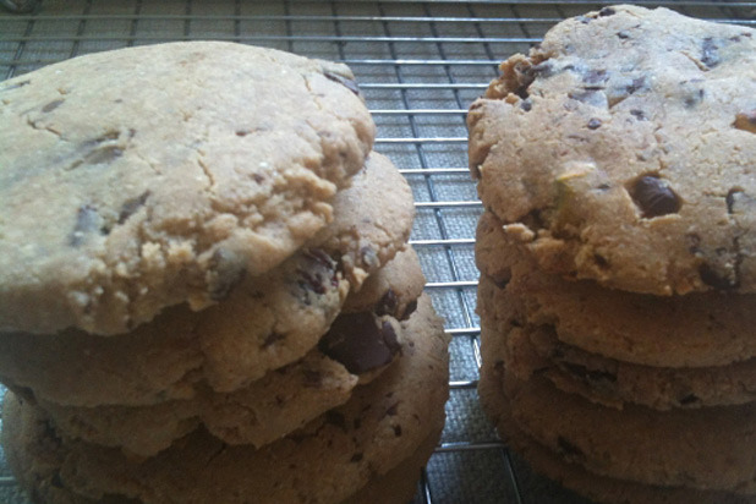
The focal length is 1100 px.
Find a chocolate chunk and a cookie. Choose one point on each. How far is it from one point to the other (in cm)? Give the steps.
Chocolate chunk: pixel (360, 341), depth ≈ 23.3 cm
Cookie: pixel (255, 400), depth ≈ 22.3 cm
Difference across the image ≈ 2.4 cm
Depth difference = 23.3 - 22.3 = 1.0 cm
Straight-line distance = √(difference across the image² + depth difference²) = √(2.4² + 1.0²) = 2.6 cm
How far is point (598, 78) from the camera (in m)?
0.259
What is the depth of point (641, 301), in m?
0.237
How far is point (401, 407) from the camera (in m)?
0.248
